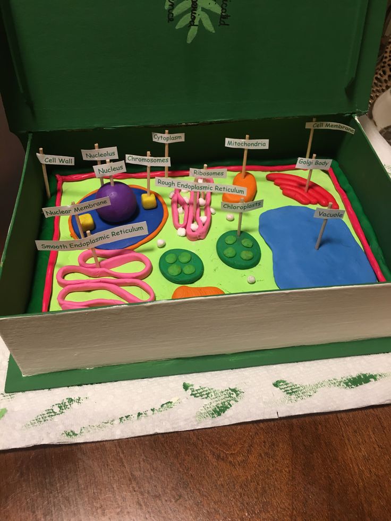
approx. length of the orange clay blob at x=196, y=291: 3.9 centimeters
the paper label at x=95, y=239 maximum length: 8.1 centimeters
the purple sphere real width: 3.4 centimeters
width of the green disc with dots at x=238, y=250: 3.2 centimeters
